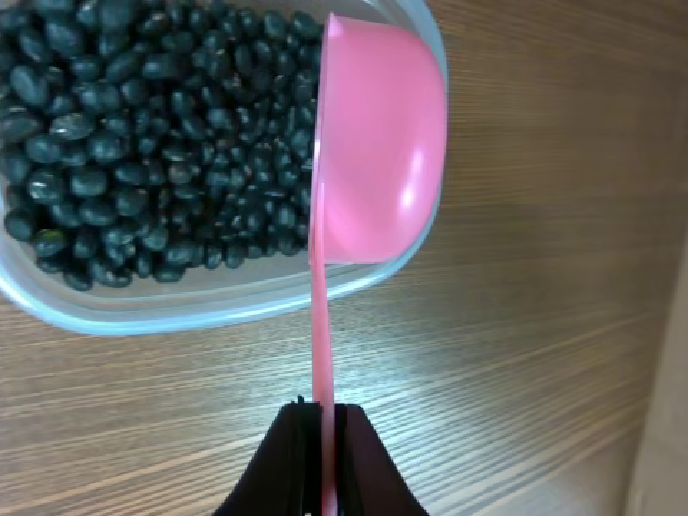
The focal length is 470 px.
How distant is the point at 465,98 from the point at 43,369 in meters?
0.264

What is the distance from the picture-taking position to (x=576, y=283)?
0.389 m

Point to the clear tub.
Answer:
(42, 294)

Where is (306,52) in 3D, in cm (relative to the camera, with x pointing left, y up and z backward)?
(1.5, 8.0, -18.0)

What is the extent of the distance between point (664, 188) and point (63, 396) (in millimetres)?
486

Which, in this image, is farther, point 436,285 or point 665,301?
point 665,301

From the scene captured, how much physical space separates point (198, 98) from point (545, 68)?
0.817 feet

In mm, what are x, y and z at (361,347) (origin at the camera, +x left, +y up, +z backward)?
(-11, -55, -286)

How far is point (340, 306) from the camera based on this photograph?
271 millimetres

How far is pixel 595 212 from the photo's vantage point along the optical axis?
37.9 centimetres

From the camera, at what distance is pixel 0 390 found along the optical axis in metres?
0.188

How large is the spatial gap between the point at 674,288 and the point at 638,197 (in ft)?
0.455

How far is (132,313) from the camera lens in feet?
0.468

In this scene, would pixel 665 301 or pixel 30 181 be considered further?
pixel 665 301

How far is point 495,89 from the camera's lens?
0.293 m

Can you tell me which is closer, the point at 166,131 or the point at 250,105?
the point at 166,131

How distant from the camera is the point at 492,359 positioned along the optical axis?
0.354m

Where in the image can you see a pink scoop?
(374, 144)

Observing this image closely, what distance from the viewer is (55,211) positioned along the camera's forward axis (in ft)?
0.424
